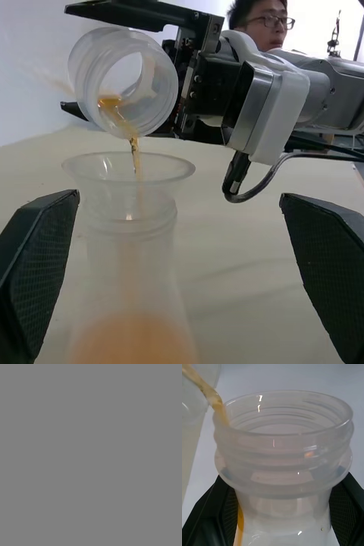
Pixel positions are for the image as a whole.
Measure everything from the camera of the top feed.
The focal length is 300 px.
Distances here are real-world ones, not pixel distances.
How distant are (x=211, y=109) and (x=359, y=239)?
12.0cm

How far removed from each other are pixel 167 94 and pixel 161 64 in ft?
0.054

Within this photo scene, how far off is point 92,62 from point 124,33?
24mm

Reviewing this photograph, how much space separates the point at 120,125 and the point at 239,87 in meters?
0.072

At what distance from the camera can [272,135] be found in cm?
16.0

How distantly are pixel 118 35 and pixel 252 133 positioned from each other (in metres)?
0.092

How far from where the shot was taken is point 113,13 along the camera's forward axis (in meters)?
0.159

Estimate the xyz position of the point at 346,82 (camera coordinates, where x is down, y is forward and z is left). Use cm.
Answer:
(-7.2, 22.2, -11.8)

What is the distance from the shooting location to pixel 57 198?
0.082m

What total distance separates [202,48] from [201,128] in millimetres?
48

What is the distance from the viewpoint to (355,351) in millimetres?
68

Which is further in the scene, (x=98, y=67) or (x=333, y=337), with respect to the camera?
(x=98, y=67)

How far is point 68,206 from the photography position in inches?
3.46

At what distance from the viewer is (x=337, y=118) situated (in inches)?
9.35

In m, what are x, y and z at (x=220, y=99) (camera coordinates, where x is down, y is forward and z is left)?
(-0.047, 0.173, -0.022)

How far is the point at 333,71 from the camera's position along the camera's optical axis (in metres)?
0.215

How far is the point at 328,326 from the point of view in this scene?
0.077 meters

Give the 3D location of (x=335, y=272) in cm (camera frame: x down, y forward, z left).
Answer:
(2.2, 7.4, -3.7)

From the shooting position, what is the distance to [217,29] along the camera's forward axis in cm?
16.7

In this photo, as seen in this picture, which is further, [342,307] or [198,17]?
[198,17]

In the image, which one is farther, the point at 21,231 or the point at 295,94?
the point at 295,94
